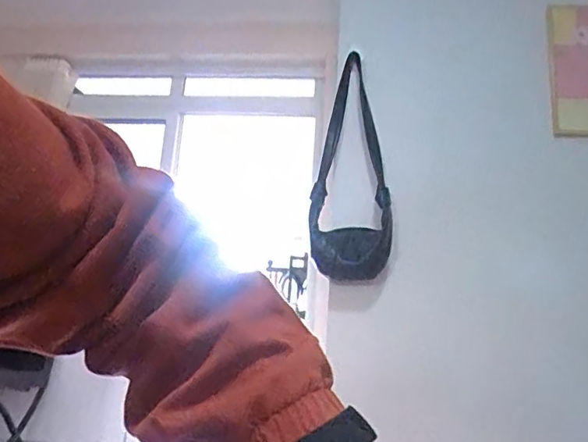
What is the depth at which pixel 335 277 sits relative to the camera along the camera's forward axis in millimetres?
1337

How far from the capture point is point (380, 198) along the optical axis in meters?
1.32

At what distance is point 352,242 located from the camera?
1.29 m

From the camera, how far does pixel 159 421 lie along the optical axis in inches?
10.94

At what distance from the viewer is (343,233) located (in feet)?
4.31

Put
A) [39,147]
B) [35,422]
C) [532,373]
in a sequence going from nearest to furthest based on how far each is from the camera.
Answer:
[39,147] → [532,373] → [35,422]

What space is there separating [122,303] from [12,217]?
0.07 metres

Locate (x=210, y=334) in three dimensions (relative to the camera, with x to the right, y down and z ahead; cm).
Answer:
(-4.5, 6.2, 29.3)

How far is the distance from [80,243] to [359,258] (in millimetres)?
1016

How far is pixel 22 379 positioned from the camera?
2.35 meters

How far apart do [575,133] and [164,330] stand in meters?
1.44

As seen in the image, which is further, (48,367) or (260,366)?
(48,367)

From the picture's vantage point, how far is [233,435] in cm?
27.0

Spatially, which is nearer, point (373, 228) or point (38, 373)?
point (373, 228)

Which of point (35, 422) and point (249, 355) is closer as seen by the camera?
point (249, 355)

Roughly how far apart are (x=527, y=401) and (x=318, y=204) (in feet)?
3.06

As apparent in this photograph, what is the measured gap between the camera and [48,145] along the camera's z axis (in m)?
0.28

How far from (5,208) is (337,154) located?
1157 mm

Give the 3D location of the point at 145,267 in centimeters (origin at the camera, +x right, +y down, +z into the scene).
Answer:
(-8.0, 2.5, 29.1)

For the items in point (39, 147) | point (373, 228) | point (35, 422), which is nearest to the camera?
point (39, 147)

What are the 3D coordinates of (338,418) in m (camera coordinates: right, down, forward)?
(0.023, 0.101, 0.276)

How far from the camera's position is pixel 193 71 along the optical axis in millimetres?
2415

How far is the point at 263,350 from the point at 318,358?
32 millimetres
